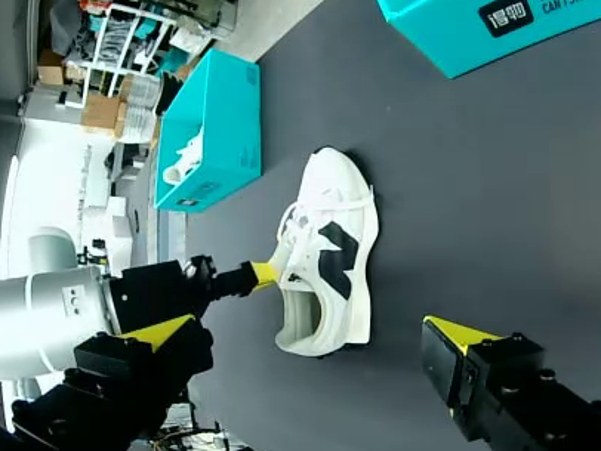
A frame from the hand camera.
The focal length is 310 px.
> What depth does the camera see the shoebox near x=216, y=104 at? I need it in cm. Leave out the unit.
60.3
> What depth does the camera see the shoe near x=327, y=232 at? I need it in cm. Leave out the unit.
39.4
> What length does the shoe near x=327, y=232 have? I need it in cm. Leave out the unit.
28.0
